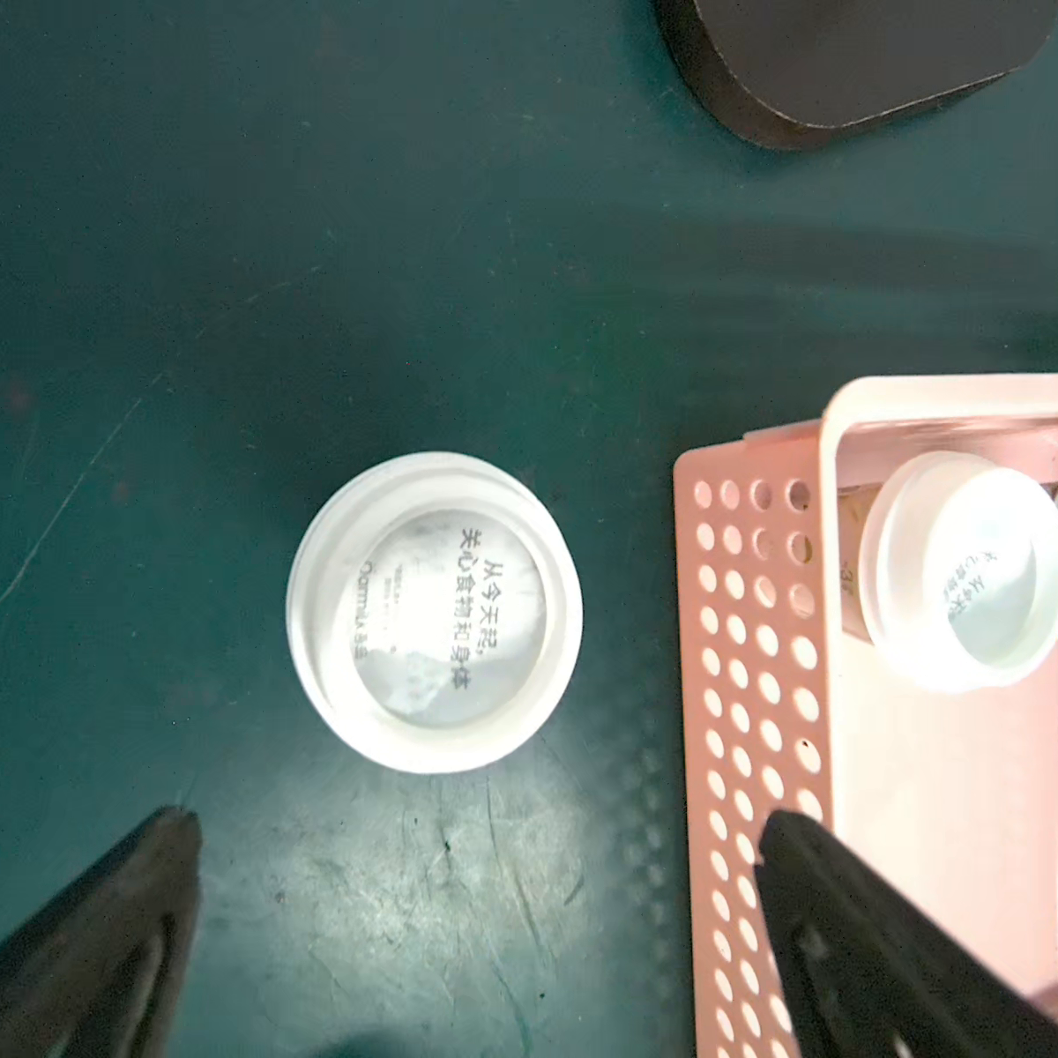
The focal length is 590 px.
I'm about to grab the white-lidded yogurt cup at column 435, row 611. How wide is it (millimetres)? Roughly 69 millimeters
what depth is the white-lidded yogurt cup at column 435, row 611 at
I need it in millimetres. Roughly 146 millimeters
